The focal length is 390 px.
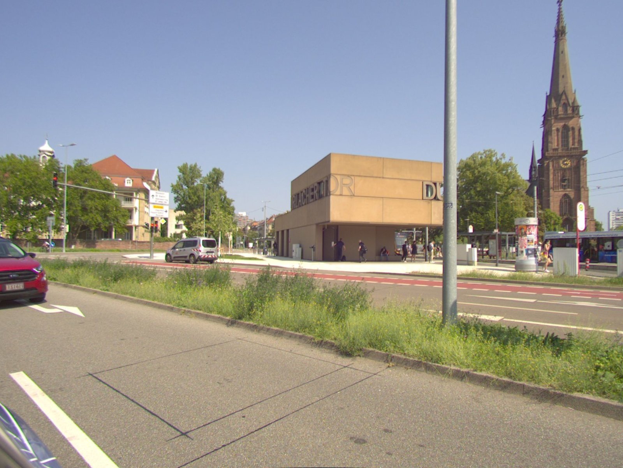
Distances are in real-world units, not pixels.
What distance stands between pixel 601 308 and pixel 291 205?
31.6 meters

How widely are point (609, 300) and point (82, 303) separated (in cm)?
1352

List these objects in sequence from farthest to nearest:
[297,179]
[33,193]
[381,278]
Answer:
[33,193] > [297,179] > [381,278]

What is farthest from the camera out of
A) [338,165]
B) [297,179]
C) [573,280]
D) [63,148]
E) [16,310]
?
[63,148]

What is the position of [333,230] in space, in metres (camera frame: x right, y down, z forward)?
(1.72, -0.24, 29.88)

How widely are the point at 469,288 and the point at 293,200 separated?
2656 cm

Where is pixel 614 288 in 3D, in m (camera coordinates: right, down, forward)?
(9.89, 1.72, 12.33)

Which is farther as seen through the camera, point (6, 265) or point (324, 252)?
point (324, 252)

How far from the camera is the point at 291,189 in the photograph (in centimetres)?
3901

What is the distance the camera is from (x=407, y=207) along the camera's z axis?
28.5 meters

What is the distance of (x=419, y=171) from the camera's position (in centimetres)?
2891

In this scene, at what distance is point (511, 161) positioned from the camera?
77297 mm

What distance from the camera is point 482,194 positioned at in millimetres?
74898

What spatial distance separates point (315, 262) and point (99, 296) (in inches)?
811

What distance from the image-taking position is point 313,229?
30.9m

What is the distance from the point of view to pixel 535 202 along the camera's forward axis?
3609 centimetres

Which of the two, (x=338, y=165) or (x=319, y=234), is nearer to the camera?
(x=338, y=165)

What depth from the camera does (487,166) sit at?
246ft

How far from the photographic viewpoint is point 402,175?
2851cm

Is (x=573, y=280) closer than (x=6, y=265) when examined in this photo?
No

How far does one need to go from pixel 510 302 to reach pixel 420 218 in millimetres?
19354

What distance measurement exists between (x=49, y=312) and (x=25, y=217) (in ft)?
299

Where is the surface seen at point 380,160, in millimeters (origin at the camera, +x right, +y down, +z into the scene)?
(5028, -5225, 28085)
